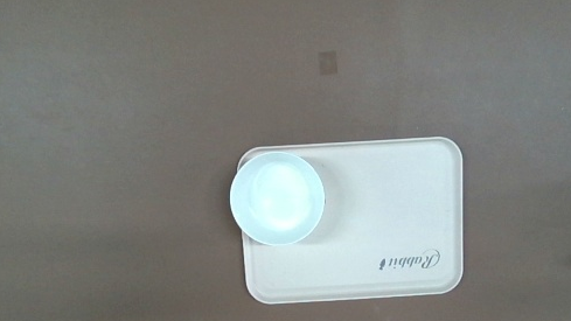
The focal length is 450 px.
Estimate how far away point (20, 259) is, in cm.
63.6
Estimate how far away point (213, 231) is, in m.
0.633
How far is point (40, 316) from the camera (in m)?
0.649
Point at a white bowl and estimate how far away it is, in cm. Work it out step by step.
Location: (278, 188)
Edges: (230, 198), (324, 198)
Apparent span = 324 - 230 = 94 px
Real span ~ 12.0 cm
Distance from the camera = focal length * real span / apparent span = 450 * 12.0 / 94 = 57.4 cm
